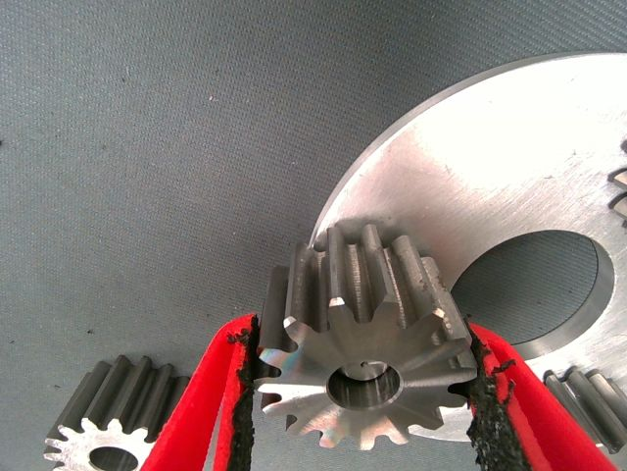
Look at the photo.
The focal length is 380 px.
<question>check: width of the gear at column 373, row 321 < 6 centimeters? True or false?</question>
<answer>true</answer>
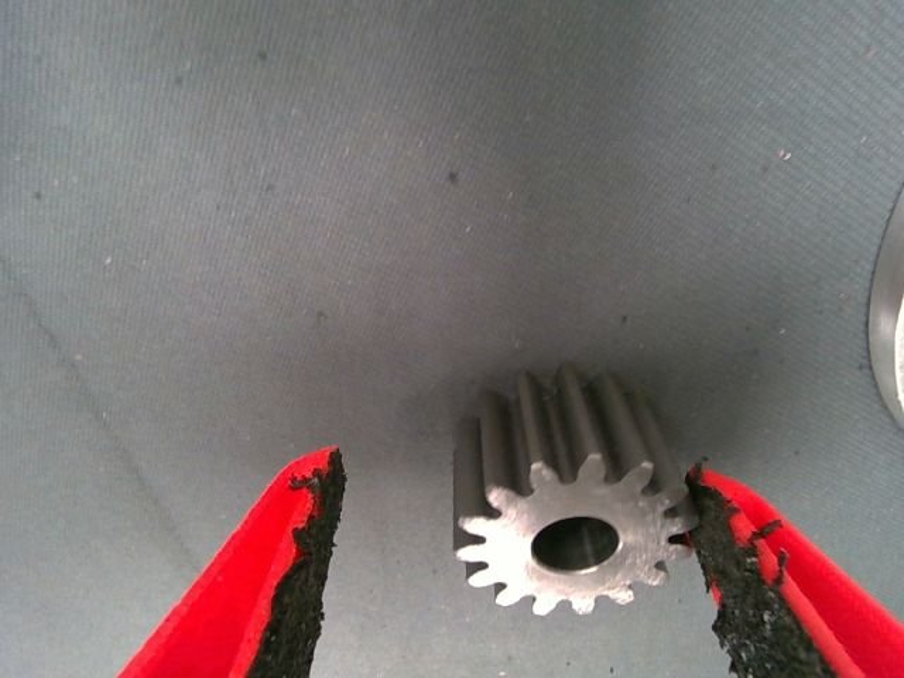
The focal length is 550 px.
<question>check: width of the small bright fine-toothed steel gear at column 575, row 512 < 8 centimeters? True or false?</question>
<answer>true</answer>
